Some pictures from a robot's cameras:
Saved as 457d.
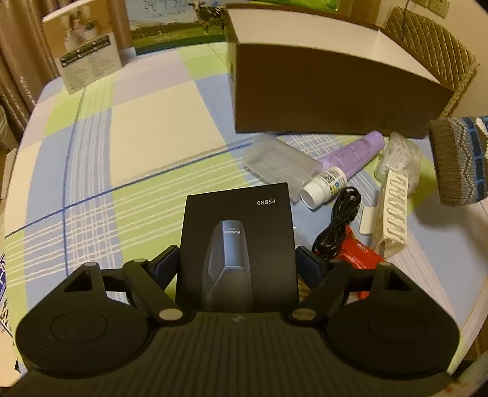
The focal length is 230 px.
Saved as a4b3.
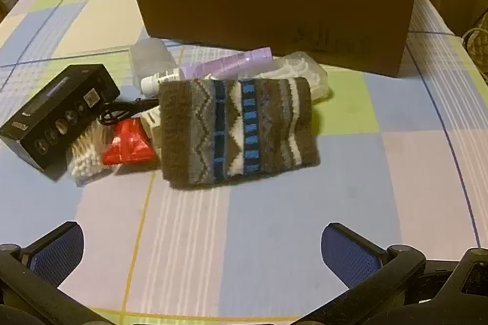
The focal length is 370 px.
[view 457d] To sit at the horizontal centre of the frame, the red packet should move left.
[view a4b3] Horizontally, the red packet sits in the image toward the left.
